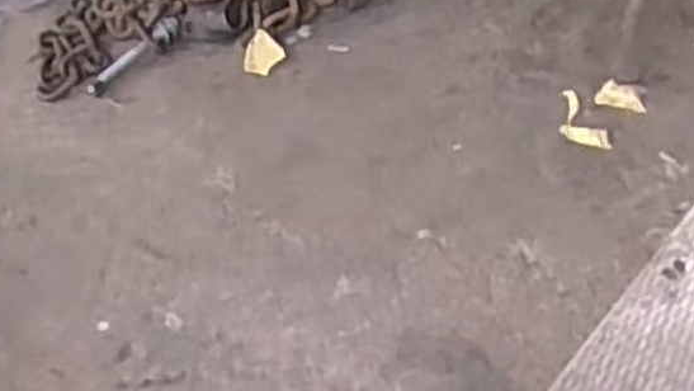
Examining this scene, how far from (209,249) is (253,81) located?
0.813ft

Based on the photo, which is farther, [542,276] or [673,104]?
[673,104]

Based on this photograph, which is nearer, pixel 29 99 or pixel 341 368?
pixel 341 368

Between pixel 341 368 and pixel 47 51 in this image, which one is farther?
pixel 47 51

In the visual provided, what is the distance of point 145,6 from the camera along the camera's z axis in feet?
3.85

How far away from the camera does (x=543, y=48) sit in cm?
120.3

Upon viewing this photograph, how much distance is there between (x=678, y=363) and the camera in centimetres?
64.7

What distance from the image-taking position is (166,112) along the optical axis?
3.607 ft

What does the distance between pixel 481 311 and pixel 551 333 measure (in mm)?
66

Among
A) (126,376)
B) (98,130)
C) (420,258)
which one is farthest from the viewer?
(98,130)

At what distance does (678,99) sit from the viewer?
1.16 meters

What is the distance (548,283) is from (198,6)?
52.0cm

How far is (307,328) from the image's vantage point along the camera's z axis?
36.06 inches

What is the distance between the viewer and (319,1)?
1.22m

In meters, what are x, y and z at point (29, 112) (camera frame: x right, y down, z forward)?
(-0.362, -0.095, 1.094)

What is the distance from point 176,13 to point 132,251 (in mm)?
345

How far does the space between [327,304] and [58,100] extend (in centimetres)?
41.4

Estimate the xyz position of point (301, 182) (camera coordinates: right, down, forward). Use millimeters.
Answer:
(-49, -14, 1027)

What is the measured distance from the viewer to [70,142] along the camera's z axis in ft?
3.48

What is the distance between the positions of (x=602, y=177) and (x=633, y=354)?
44.5 centimetres

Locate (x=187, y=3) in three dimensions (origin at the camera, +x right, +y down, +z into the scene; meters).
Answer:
(-0.192, -0.230, 1.166)

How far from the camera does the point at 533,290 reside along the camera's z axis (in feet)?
3.16

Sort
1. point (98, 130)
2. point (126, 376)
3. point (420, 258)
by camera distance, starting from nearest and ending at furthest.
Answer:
point (126, 376), point (420, 258), point (98, 130)
